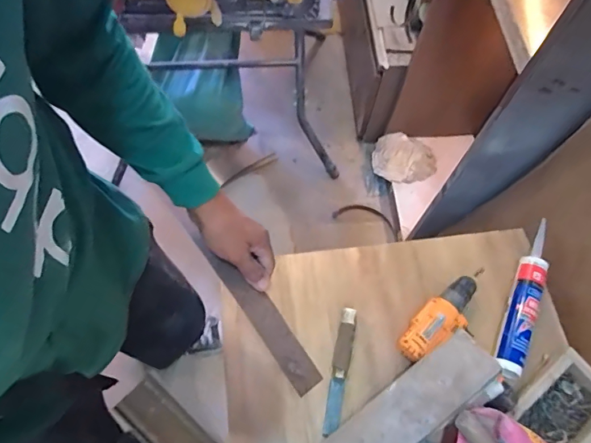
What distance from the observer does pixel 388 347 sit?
0.791 meters

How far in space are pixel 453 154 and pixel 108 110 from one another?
53.23 inches

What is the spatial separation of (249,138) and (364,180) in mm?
456

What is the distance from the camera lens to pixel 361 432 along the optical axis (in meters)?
0.676

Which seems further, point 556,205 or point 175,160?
point 556,205

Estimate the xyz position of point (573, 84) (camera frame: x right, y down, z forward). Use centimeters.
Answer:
(47.7, -23.6, 75.4)

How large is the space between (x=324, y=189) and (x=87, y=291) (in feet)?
3.858

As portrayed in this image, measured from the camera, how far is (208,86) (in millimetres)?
1430

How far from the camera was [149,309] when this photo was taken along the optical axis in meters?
0.741

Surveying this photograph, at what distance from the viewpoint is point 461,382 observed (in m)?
0.688

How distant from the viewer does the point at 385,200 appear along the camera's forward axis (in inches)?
59.19

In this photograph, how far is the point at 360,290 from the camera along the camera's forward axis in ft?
2.715

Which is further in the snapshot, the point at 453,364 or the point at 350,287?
the point at 350,287

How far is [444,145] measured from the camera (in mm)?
1573

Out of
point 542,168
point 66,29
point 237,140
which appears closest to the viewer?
point 66,29

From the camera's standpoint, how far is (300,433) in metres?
0.712

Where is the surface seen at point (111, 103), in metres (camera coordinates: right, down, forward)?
(-0.182, -0.117, 0.441)

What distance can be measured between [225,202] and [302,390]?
24.5 centimetres

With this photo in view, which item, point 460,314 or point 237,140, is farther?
point 237,140

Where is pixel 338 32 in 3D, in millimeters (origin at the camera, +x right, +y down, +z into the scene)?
(182, -806, 1878)

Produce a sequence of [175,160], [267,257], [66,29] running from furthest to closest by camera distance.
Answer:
[267,257]
[175,160]
[66,29]

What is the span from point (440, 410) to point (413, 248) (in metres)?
0.285

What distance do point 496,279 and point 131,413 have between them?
0.650 metres
